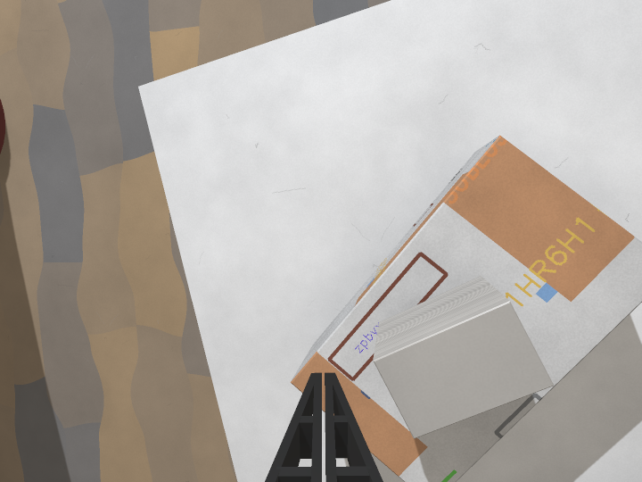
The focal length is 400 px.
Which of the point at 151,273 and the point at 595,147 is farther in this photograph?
the point at 151,273

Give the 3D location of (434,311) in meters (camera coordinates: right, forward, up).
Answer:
(0.047, 0.162, -0.029)

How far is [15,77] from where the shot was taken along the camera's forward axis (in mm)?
282

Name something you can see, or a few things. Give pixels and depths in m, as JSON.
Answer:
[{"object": "block", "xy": [456, 357], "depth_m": 0.137}, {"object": "box", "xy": [518, 253], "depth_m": 0.174}]

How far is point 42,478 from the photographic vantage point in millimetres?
311

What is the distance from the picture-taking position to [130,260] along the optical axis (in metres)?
0.278

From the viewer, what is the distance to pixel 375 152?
239 millimetres

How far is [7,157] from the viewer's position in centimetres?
28.9

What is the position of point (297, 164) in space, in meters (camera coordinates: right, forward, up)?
(-0.015, 0.249, 0.048)

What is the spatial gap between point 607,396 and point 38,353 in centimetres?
38.6

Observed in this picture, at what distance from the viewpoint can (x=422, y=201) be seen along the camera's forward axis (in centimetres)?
23.6

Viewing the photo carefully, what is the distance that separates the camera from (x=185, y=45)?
256mm

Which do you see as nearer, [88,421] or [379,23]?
[379,23]

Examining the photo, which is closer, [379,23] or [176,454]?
[379,23]

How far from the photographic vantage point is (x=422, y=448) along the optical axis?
0.626ft

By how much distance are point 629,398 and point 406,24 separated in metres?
0.249

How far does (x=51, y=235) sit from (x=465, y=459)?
0.304 m

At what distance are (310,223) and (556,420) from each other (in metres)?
0.188
